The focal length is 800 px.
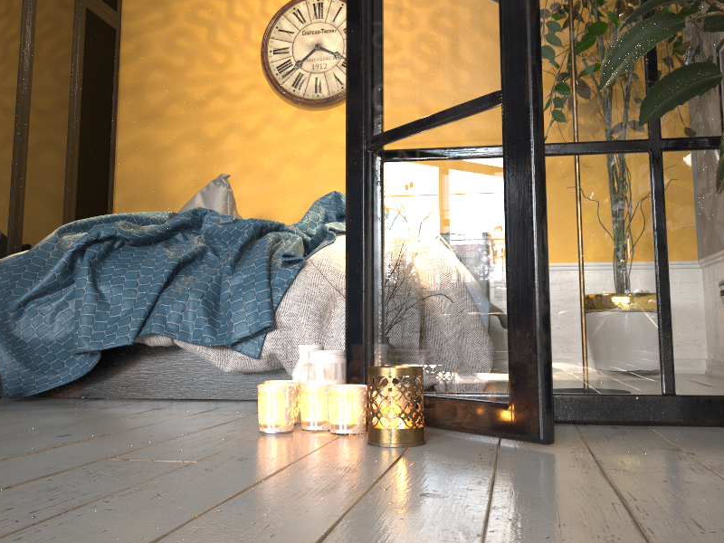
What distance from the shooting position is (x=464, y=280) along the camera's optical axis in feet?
5.29

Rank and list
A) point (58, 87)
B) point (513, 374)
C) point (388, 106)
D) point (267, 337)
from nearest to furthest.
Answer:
1. point (513, 374)
2. point (388, 106)
3. point (267, 337)
4. point (58, 87)

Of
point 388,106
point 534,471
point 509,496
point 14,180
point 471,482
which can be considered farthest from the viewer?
point 14,180

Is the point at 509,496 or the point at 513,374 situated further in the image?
the point at 513,374

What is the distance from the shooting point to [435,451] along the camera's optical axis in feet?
4.64

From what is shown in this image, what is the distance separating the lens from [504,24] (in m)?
1.52

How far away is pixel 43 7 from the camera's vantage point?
13.8ft

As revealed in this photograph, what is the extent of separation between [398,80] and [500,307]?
62 centimetres

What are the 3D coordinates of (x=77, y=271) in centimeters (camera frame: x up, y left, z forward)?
(0, 91, 256)

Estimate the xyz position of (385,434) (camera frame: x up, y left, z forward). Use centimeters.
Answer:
(-29, -4, 146)

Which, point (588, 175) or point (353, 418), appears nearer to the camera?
point (353, 418)

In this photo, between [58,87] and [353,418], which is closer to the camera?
[353,418]

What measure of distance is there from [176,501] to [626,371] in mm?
1167

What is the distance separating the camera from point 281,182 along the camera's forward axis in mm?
4798

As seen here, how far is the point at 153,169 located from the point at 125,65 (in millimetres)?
720

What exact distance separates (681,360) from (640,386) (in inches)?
4.2

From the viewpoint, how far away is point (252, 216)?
4.81 metres

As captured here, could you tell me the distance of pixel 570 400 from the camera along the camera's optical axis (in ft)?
5.98

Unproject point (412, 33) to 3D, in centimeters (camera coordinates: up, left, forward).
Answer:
(54, -11, 180)

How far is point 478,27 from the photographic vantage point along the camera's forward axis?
161cm

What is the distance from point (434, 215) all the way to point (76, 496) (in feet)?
3.07

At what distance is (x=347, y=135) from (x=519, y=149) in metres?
0.62

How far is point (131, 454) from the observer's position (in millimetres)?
1387
